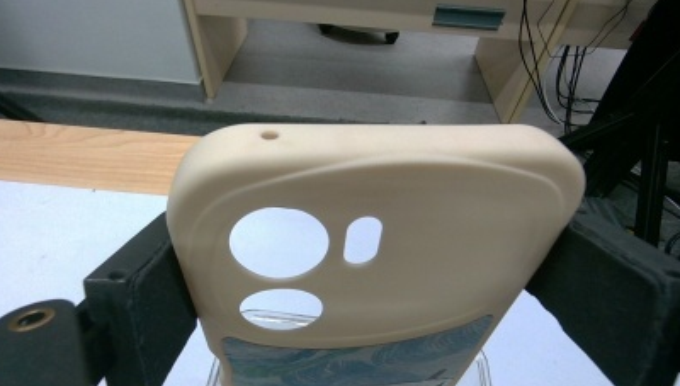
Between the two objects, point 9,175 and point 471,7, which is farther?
point 471,7

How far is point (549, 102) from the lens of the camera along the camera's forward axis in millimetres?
1455

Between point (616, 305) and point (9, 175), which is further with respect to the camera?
point (9, 175)

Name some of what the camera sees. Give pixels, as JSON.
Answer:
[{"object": "cream rubbery phone case", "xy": [376, 245]}]

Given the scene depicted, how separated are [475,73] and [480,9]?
60.8 cm

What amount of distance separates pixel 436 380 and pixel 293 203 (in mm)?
72

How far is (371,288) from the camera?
0.079 metres

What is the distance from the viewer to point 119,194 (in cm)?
27.8

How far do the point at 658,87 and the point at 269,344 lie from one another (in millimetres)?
1180

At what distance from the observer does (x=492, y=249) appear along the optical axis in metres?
0.076

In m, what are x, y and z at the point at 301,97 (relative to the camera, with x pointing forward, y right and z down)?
(1.510, -0.156, -0.389)

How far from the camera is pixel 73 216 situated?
26.1 cm

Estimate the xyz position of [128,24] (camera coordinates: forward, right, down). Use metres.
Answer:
(1.230, -0.715, -0.569)

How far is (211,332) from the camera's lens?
3.24 inches

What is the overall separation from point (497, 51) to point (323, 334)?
172.3 centimetres

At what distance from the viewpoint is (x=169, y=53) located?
1.305 m

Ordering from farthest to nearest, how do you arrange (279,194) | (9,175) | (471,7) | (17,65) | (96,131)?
(17,65)
(471,7)
(96,131)
(9,175)
(279,194)

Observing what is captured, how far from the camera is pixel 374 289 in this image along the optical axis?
0.079 meters
